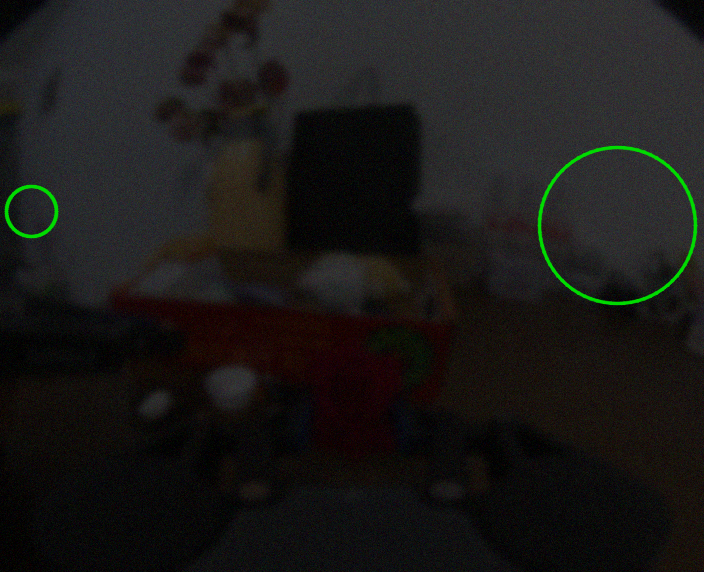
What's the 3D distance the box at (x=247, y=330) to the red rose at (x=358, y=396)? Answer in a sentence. From the box at (x=247, y=330) to the red rose at (x=358, y=396) it is 0.149 m.
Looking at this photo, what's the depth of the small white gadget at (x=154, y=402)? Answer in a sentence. The estimated depth of the small white gadget at (x=154, y=402) from the camera is 0.207 m.
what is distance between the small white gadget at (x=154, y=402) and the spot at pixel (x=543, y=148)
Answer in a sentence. Between the small white gadget at (x=154, y=402) and the spot at pixel (x=543, y=148), the distance is 0.741 m.
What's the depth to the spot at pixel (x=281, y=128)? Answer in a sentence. The camera sees the spot at pixel (x=281, y=128) at a depth of 0.673 m.
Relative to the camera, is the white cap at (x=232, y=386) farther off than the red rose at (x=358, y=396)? Yep
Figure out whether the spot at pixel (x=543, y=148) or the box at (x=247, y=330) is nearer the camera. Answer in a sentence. Comparing the box at (x=247, y=330) with the spot at pixel (x=543, y=148), the nearer to the camera is the box at (x=247, y=330).
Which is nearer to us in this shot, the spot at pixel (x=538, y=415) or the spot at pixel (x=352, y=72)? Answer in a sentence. In this photo, of the spot at pixel (x=538, y=415) and the spot at pixel (x=352, y=72), the one closer to the camera is the spot at pixel (x=538, y=415).
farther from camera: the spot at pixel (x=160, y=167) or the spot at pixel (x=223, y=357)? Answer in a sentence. Between the spot at pixel (x=160, y=167) and the spot at pixel (x=223, y=357), the one lying at greater depth is the spot at pixel (x=160, y=167).
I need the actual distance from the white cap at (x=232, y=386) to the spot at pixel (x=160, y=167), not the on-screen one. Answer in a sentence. Measured in 3D, the distance from the white cap at (x=232, y=386) to the spot at pixel (x=160, y=167) is 0.946 m.
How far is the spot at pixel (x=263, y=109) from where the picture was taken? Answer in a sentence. Relative to the camera, the spot at pixel (x=263, y=109) sits at a depth of 0.448 m.
